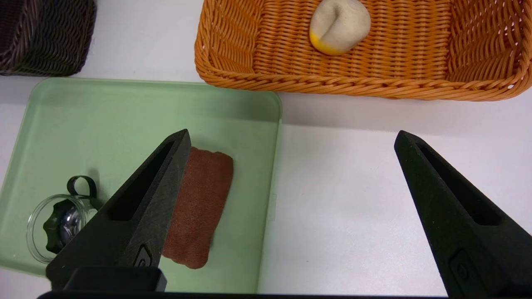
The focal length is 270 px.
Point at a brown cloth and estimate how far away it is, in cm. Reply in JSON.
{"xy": [208, 177], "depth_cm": 27.8}
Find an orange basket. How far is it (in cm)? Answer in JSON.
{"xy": [444, 49], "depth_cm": 29.4}
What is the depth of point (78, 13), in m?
0.379
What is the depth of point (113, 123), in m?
0.375
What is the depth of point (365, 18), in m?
0.288
